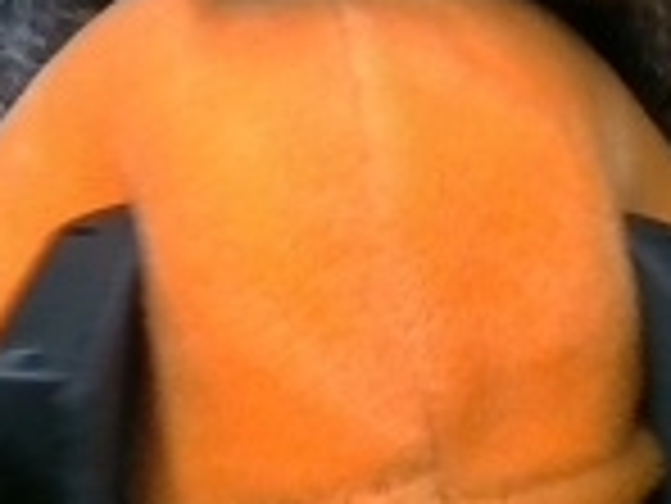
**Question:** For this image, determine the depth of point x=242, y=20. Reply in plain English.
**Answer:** Looks like 8.9 centimeters.

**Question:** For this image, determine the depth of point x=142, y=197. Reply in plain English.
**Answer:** Looks like 8.7 centimeters.

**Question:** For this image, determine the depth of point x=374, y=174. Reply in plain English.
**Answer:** Looks like 8.1 centimeters.

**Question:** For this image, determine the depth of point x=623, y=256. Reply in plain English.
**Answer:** Looks like 8.7 centimeters.

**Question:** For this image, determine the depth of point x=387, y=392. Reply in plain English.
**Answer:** Looks like 7.8 centimeters.

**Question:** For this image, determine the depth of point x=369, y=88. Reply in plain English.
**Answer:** Looks like 8.4 centimeters.

